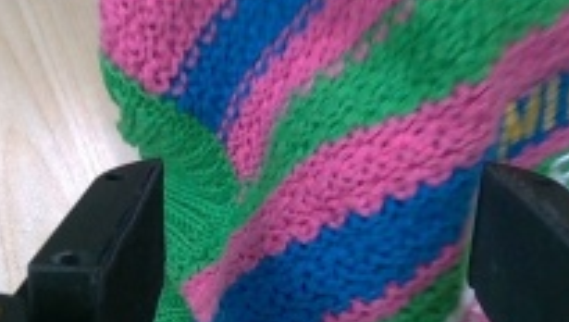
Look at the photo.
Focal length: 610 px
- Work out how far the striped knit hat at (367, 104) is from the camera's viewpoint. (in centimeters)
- 9.9 centimeters.
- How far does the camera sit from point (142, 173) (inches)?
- 3.7 inches.
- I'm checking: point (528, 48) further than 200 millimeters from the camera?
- No.
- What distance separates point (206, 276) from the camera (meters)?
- 0.119 meters.
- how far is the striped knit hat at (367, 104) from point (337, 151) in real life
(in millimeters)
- 12 millimeters.
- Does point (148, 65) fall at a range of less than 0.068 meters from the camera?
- No.
